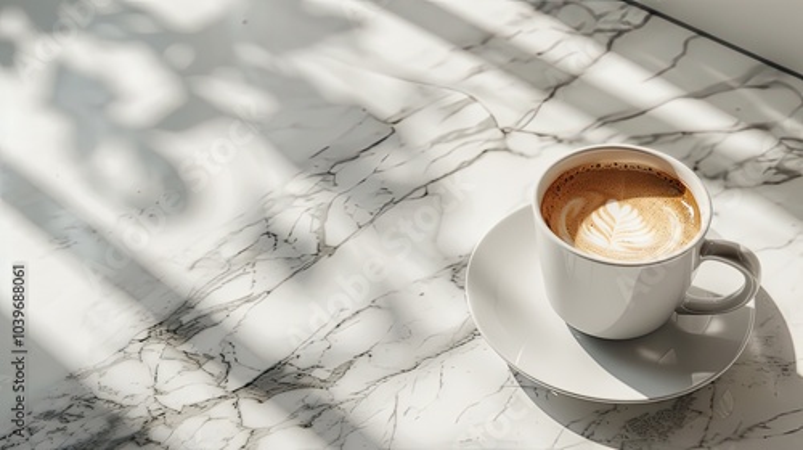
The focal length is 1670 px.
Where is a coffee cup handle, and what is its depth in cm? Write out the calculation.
Location: (737, 264)
Opposite edges: (701, 314), (745, 249)
Size in pixels = √((745 - 701)² + (314 - 249)²) = 78 px
Actual size ≈ 3.7 cm
Depth = focal length · actual size / size in pixels = 1670 · 3.7 / 78 = 79.2 cm
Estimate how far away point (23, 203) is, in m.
0.954
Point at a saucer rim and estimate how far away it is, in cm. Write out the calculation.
Location: (570, 392)
Opposite edges: (464, 290), (715, 380)
Size in pixels = √((715 - 464)² + (380 - 290)²) = 267 px
Actual size ≈ 13.0 cm
Depth = focal length · actual size / size in pixels = 1670 · 13.0 / 267 = 81.3 cm
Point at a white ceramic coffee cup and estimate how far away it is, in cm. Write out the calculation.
Location: (635, 282)
Opposite edges: (537, 245), (758, 285)
Size in pixels = √((758 - 537)² + (285 - 245)²) = 225 px
Actual size ≈ 10.7 cm
Depth = focal length · actual size / size in pixels = 1670 · 10.7 / 225 = 79.4 cm
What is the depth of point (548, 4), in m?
1.033
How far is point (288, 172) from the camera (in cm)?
95.3
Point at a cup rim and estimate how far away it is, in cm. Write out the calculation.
Location: (644, 150)
Opposite edges: (530, 195), (712, 208)
Size in pixels = √((712 - 530)² + (208 - 195)²) = 182 px
Actual size ≈ 8.8 cm
Depth = focal length · actual size / size in pixels = 1670 · 8.8 / 182 = 80.7 cm
